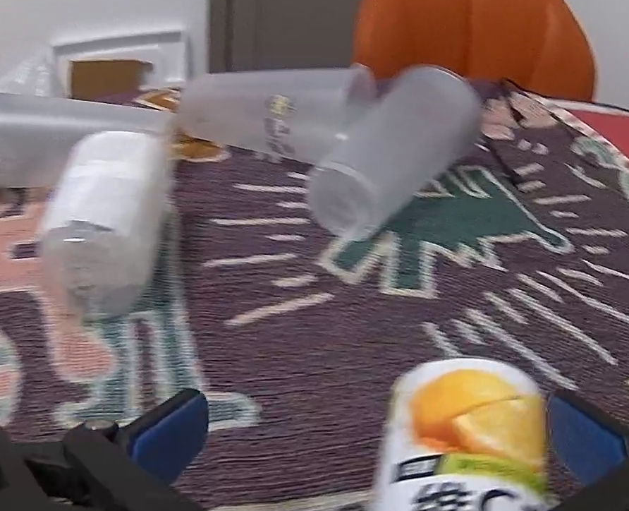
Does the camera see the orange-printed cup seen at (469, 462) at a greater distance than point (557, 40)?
no
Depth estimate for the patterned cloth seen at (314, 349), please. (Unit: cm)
25.8 cm
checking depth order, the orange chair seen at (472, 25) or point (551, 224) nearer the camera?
point (551, 224)
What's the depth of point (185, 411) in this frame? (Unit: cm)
12.4 cm
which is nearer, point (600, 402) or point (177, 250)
point (600, 402)
